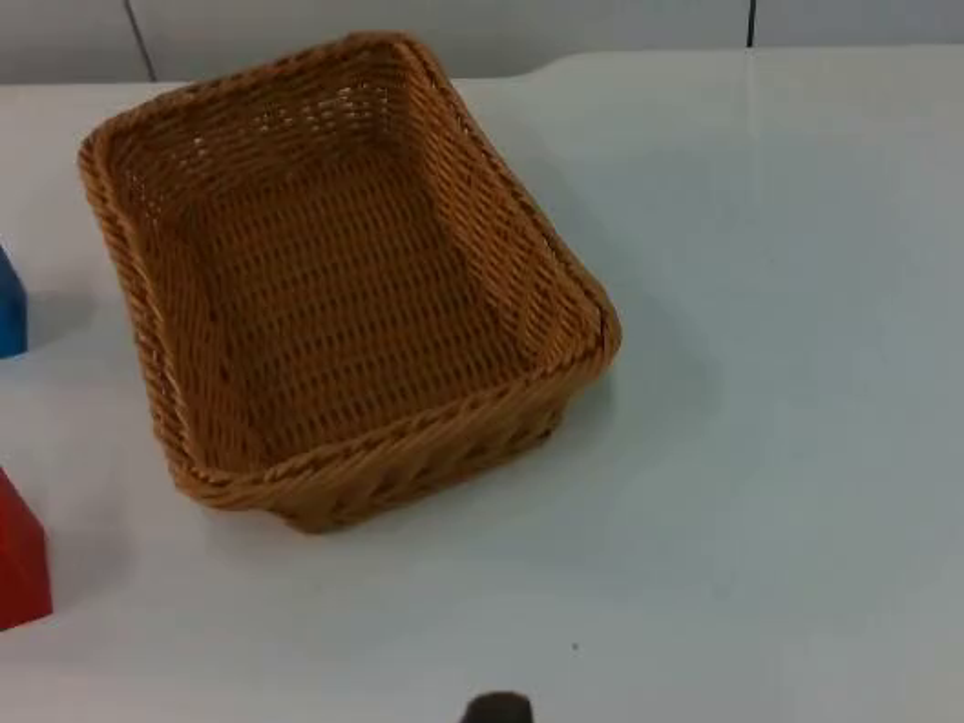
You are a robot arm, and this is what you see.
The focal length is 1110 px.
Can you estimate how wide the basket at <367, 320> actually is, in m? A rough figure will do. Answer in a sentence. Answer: The width of the basket at <367, 320> is 0.19 meters.
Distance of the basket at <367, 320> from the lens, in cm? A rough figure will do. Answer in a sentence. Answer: In camera coordinates, the basket at <367, 320> has a depth of 56 centimeters.
